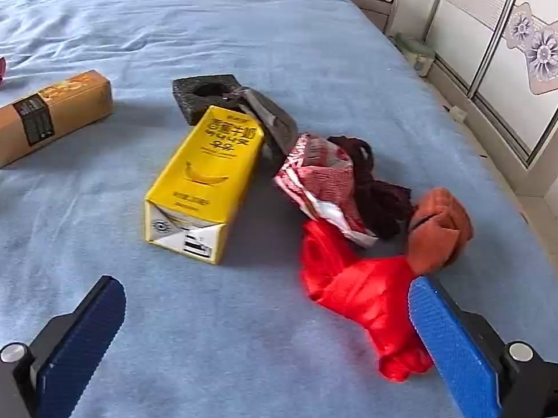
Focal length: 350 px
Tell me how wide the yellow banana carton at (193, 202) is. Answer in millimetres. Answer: 51
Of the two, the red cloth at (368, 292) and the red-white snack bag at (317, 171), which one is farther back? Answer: red-white snack bag
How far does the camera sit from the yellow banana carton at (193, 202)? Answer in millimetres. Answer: 190
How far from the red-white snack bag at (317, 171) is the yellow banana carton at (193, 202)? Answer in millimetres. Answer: 77
